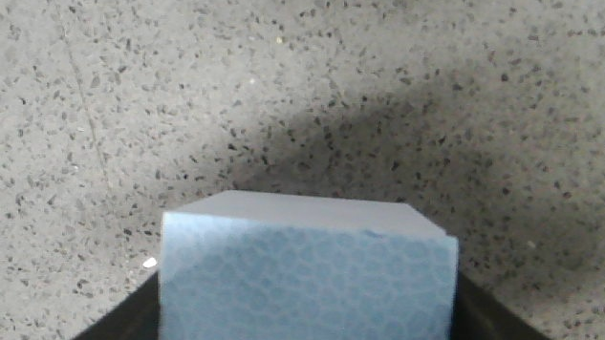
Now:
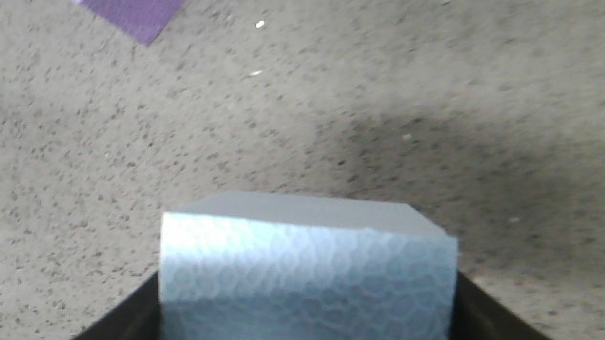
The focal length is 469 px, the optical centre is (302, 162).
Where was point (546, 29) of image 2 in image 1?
[13, 0]
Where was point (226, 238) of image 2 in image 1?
moved
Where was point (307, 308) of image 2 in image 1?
moved
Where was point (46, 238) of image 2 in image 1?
out of view
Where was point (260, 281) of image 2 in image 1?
moved
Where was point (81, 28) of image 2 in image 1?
out of view
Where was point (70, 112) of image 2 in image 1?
out of view
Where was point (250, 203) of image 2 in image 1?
moved
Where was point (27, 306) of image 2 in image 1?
out of view
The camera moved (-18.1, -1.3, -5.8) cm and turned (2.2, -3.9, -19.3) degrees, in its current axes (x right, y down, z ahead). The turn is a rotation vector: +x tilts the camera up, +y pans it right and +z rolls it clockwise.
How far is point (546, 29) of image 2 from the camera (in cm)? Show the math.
In image 1: (13, 0)
Lens distortion: small
Corrected for the turn = (13, 0) rotated by (-2.2, 3.9, 19.3) degrees = (121, -52)
Shift in x = 121 − 546 = -425 px
Pixels from centre = 121 − 302 = -181 px
Depth = (focal length × move right − pixels from centre × move ahead) / shift = (469 × (-18.1) − (-181) × (-5.8)) / (-425) = (-8488.9 − 1049.8) / (-425) = -9538.7 / (-425) = 22.4 cm
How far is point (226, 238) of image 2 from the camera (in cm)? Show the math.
In image 1: it moved, so can't triangulate
Estimated depth ≈ 9.1 cm
